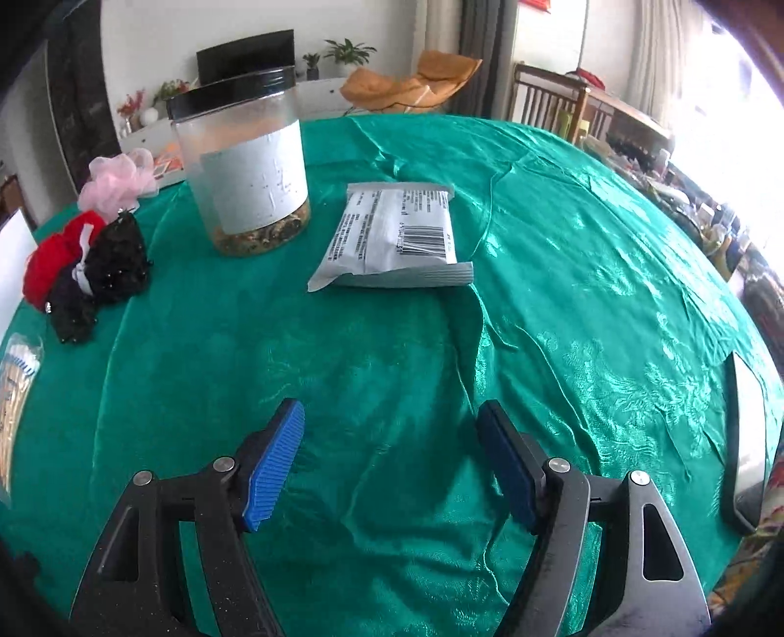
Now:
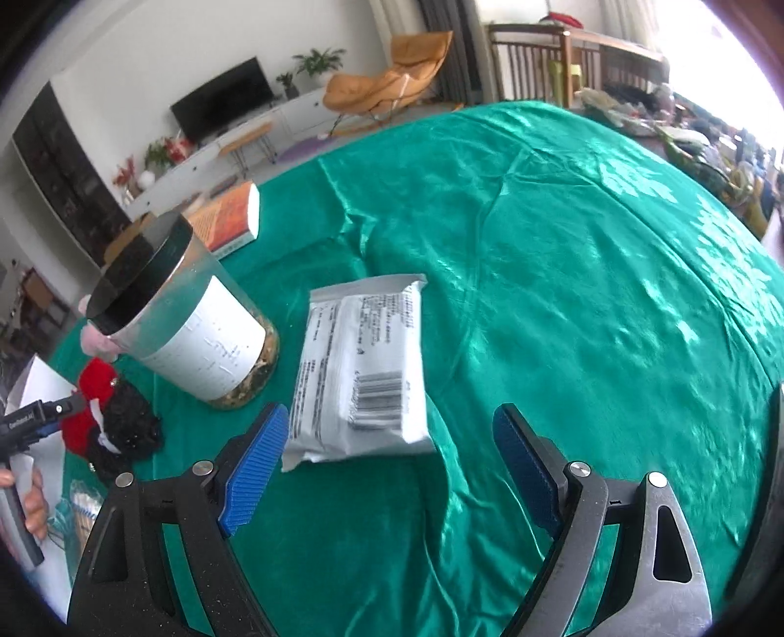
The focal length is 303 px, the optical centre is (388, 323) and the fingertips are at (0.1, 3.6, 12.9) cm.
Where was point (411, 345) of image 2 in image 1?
[447, 219]
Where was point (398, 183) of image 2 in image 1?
[424, 146]
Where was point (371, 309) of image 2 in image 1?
[413, 194]
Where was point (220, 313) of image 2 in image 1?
[288, 150]
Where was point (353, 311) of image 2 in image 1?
[395, 194]
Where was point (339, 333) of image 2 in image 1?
[383, 203]
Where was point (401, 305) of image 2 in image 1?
[438, 197]
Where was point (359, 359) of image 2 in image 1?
[404, 217]
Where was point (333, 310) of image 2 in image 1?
[375, 192]
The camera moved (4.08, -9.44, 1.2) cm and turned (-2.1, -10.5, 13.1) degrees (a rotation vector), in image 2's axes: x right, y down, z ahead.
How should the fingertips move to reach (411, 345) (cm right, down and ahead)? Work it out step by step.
Match in image 1: (447, 219)
Lens distortion: small
Without the rotation = (447, 219) rotated by (2.1, 10.5, -13.1) degrees = (480, 183)
Parallax in y = 183 − 345 = -162 px
Pixels from centre = 183 − 323 = -140 px
Depth = (focal length × move down − pixels from centre × move ahead) / parallax = (303 × (-9.44) − (-140) × 1.2) / (-162) = (-2860.32 − (-168)) / (-162) = -2692.32 / (-162) = 16.6 cm
Right of the camera = (x − centre x) × depth / focal length = (411 − 388) × 16.6 / 303 = 1.3 cm
Down from the camera = (y − centre y) × depth / focal length = (345 − 323) × 16.6 / 303 = 1.2 cm
Offset = (right, down, depth) − fingertips = (1.3, 1.2, 16.6) − (0.1, 3.6, 12.9) = (1.2, -2.4, 3.7) cm
Between the fingers? no
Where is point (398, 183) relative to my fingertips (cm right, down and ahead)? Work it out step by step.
Match in image 1: (424, 146)
Lens distortion: too large to triangulate
Estimated depth ≈ 29.9 cm
Right of the camera ≈ 1.1 cm
Down from the camera ≈ -15.0 cm
Offset = (right, down, depth) − fingertips = (1.1, -15.0, 29.9) − (0.1, 3.6, 12.9) = (1.0, -18.6, 17.0) cm
Between the fingers? no
